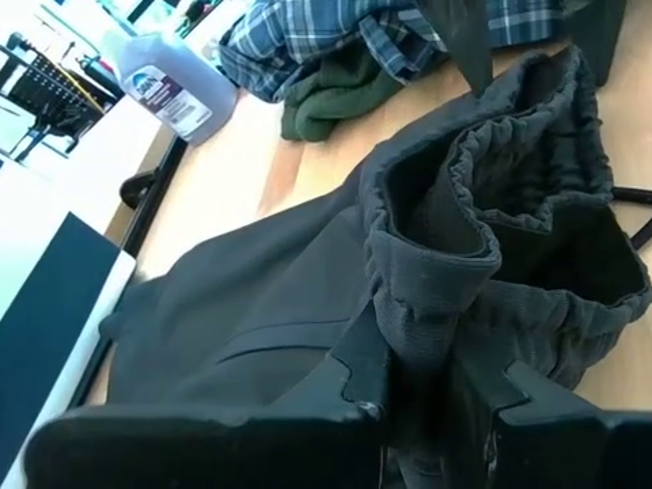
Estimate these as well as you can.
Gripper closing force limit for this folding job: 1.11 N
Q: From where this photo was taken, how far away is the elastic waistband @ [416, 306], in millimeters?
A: Approx. 78 millimeters.
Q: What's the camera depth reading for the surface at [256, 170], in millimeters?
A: Approx. 463 millimeters.
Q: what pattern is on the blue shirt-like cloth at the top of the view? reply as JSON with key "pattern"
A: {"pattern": "plaid"}
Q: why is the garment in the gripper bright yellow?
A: It isn't yellow, the garment in the gripper is dark grey or black.
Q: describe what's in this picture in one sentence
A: A black gripper is holding a dark garment by its gathered elastic edge over a light wood surface, with other folded or piled clothes and a plastic jug behind it.
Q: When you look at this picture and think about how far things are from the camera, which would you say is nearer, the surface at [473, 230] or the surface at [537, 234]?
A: The surface at [473, 230].
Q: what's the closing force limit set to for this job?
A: The gripper closing force limit is 1.11 N.
